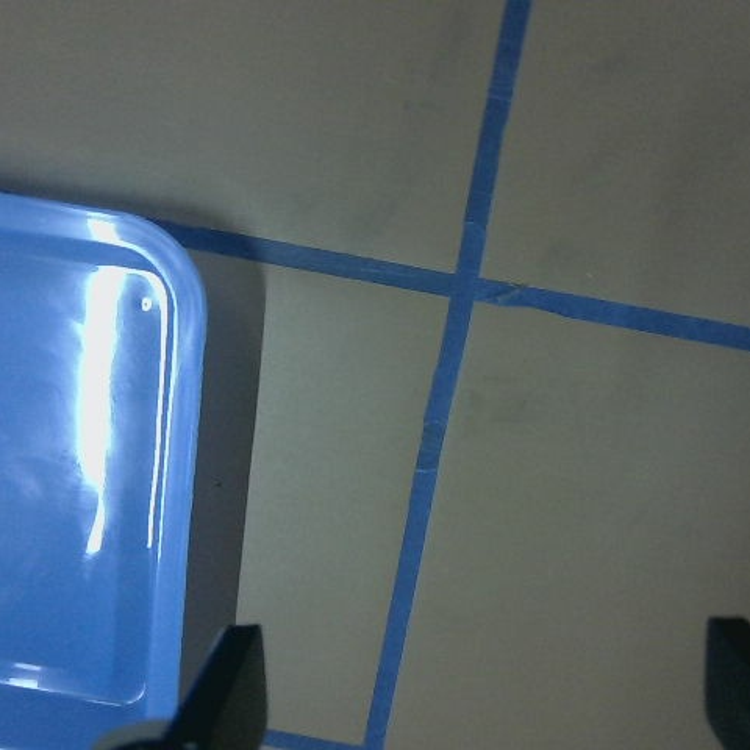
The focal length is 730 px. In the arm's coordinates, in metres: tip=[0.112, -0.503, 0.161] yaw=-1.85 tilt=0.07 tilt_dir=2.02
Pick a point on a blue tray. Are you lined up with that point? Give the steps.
Blue tray: at (64, 311)
Going straight down, the gripper lands at: (472, 447)
Gap right in the image: about -0.177 m
Gap up in the image: about 0.065 m
Image right, in the arm's axes = (cos(yaw), sin(yaw)) = (cos(-1.85), sin(-1.85)) = (-0.276, -0.961)
Image up, in the arm's axes = (-sin(yaw), cos(yaw)) = (0.961, -0.276)
Move = gap right * image right + gap up * image up = -0.177 * (-0.276, -0.961) + 0.065 * (0.961, -0.276) = (0.111, 0.152) m
New position = tip + move = (0.112, -0.503) + (0.111, 0.152) = (0.223, -0.351) m
Distance to move = sqrt(0.111^2 + 0.152^2) = 0.188 m
Lined up (within 0.02 m)? 0.188 >= 0.02, so no
